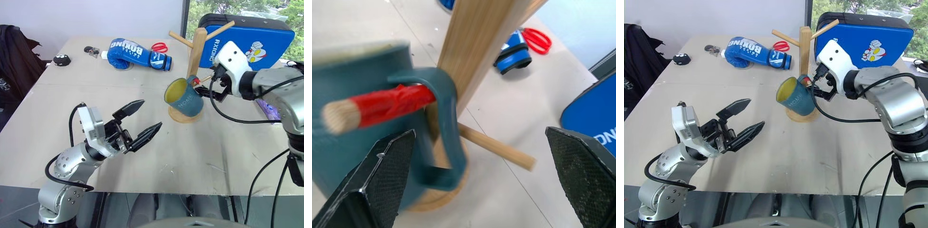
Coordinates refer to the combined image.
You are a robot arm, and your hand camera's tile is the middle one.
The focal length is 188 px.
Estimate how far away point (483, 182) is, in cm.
25.0
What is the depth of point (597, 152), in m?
0.066
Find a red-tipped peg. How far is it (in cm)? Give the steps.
Position in the image: (398, 102)
Endpoints: (374, 91), (381, 122)
Size in pixels = sqrt((381 - 374)^2 + (122 - 91)^2) = 32 px
Real size: about 1.2 cm
Depth = focal length * real size / size in pixels = 188 * 1.2 / 32 = 7.0 cm
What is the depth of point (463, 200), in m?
0.232
